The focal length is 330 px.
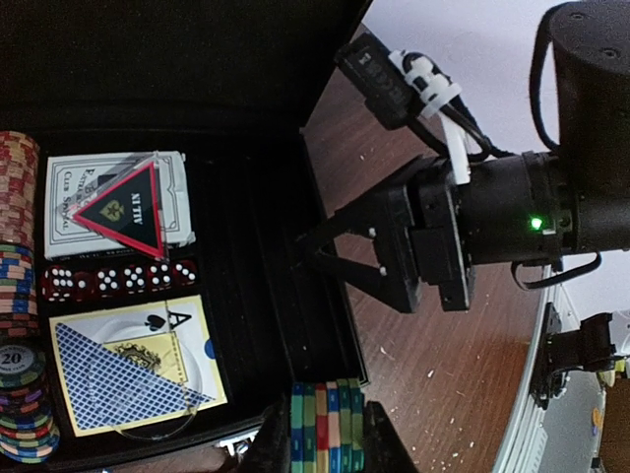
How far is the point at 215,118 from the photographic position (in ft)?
0.699

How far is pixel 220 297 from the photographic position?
0.201 m

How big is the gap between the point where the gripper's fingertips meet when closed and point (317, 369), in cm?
13.0

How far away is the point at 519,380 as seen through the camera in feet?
1.298

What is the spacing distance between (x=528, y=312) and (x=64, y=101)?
61.7cm

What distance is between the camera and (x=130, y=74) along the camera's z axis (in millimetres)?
164

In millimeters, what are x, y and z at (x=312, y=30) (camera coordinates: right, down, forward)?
(-8, -150, 197)

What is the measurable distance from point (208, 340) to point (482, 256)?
156 millimetres

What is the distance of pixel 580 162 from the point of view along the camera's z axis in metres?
0.102

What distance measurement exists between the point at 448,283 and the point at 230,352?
0.131 m

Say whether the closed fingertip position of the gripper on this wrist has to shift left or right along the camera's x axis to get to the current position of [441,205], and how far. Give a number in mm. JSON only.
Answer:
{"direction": "right", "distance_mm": 48}

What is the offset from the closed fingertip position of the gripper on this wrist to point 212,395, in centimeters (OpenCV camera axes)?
(-6.4, 3.1, 7.3)

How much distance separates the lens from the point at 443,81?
0.135 m

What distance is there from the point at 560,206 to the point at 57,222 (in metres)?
0.261

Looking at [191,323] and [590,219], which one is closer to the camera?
[590,219]

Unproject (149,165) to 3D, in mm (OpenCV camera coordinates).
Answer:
(-108, -50, 181)

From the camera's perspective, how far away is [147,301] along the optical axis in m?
0.167

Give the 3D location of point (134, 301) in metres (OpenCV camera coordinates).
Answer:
(-0.106, 0.031, 0.163)

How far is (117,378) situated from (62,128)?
0.150 meters

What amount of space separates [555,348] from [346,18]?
21.59 inches

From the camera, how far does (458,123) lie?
0.141 metres

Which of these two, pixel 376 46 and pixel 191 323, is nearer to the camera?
pixel 376 46

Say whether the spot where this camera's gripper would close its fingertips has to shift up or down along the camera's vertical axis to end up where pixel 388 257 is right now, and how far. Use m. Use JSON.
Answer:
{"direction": "up", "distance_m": 0.047}

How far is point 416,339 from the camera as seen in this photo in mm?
306

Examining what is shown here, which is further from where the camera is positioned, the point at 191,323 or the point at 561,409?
the point at 561,409

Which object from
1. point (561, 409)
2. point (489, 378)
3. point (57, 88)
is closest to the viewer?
point (57, 88)

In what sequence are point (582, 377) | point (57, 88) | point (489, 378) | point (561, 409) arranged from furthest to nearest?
point (582, 377) → point (561, 409) → point (489, 378) → point (57, 88)
